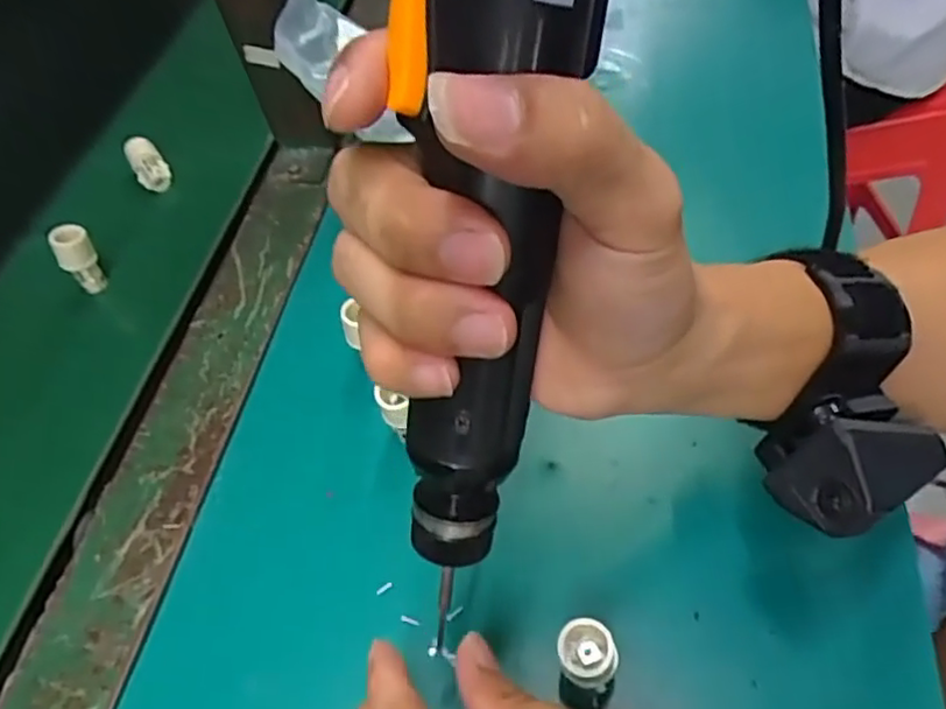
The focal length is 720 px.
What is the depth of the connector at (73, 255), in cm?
43.3
